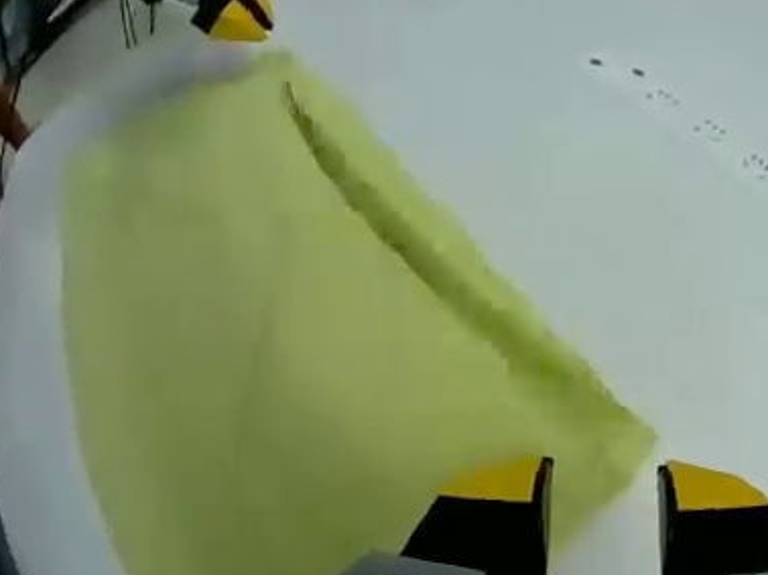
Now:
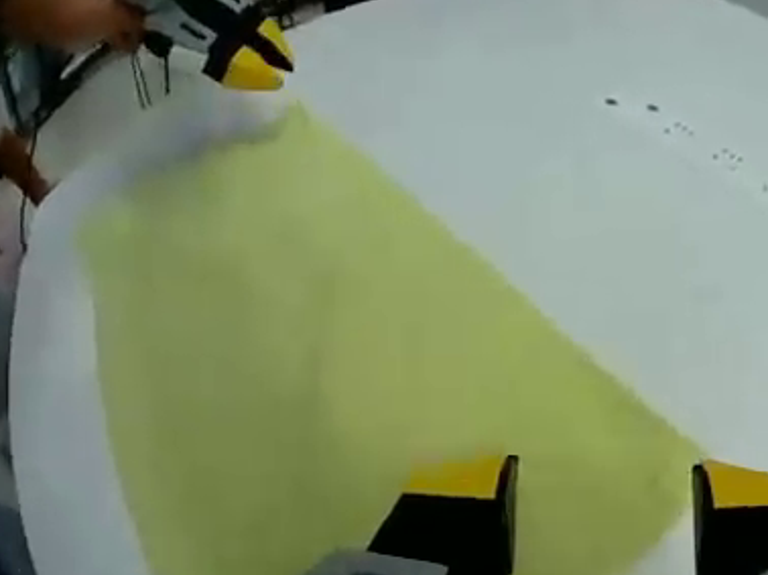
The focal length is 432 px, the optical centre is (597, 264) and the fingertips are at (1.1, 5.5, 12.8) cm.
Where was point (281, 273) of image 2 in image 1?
[254, 223]
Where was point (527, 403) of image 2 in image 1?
[489, 379]
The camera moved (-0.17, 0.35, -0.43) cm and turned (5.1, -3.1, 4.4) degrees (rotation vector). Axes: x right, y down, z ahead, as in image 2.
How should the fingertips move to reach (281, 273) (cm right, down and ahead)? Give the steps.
Match in image 1: (254, 223)
Lens distortion: too large to triangulate
Depth by eye ≈ 17.7 cm
Right of the camera ≈ -16.1 cm
Down from the camera ≈ 0.5 cm
From the fingertips = (right, down, depth) - fingertips = (-16.1, 0.5, 17.7) - (1.1, 5.5, 12.8) = (-17.2, -5.0, 4.9) cm
If I closed now, would that point be between the fingertips? no
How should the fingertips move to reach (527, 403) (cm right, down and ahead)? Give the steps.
Match in image 1: (489, 379)
Lens distortion: too large to triangulate
Depth by eye ≈ 16.0 cm
Right of the camera ≈ -2.7 cm
Down from the camera ≈ 5.4 cm
From the fingertips = (right, down, depth) - fingertips = (-2.7, 5.4, 16.0) - (1.1, 5.5, 12.8) = (-3.8, -0.1, 3.2) cm
If I closed now, would that point be between the fingertips? no
